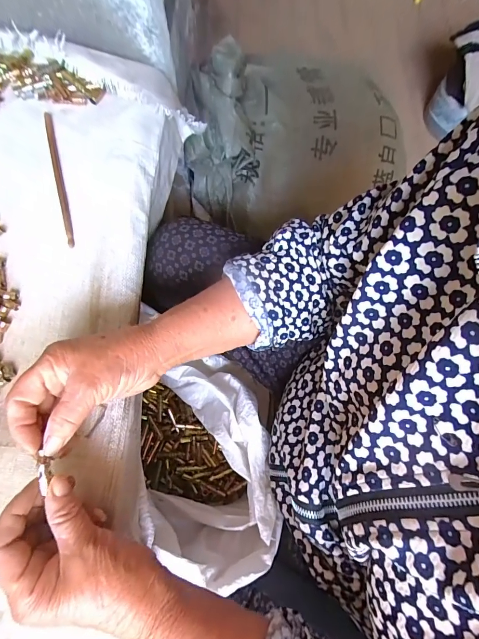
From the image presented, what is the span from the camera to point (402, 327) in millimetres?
233

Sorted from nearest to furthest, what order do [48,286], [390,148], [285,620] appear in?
[285,620] → [48,286] → [390,148]

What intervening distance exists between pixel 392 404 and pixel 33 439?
25.0 centimetres

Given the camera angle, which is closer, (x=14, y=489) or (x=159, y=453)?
(x=14, y=489)

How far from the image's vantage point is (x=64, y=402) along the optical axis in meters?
0.235

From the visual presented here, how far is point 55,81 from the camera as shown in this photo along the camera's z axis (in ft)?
1.284

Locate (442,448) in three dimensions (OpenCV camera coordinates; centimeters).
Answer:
(12.1, 7.7, 19.4)

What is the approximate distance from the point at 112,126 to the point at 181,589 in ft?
1.520

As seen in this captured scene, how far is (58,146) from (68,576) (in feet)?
1.356

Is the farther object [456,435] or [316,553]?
[316,553]

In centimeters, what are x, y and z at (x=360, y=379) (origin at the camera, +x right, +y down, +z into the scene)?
(9.2, 4.6, 24.9)

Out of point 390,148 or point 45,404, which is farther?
point 390,148

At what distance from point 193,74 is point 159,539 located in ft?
2.293

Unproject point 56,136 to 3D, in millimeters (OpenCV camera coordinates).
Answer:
(-214, -214, 380)

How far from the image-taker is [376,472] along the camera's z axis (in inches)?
8.48

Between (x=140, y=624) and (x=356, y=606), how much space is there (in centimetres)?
19.2

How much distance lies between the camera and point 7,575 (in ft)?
0.665

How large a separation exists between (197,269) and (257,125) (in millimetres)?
445

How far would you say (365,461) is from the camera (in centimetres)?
22.3

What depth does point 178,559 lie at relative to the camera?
0.337 metres

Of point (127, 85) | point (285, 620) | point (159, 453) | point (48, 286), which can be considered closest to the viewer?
point (285, 620)

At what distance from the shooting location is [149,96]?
1.286 ft

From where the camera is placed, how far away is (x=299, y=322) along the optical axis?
0.328 m
